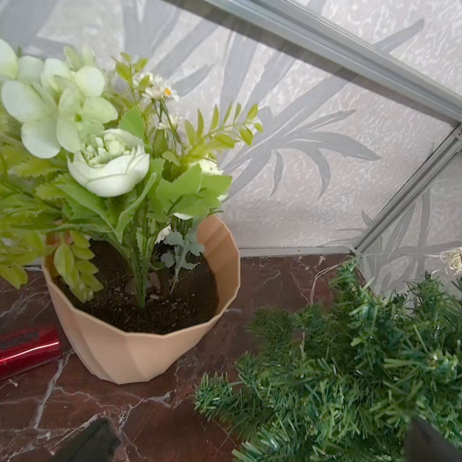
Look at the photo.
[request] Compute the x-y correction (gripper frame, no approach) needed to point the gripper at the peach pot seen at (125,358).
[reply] 13.1cm left, 12.3cm down.
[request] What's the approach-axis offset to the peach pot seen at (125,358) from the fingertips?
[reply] 16.2cm.
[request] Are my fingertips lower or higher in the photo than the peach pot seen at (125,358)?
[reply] Lower.
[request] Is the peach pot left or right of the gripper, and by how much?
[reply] 13.1cm left.
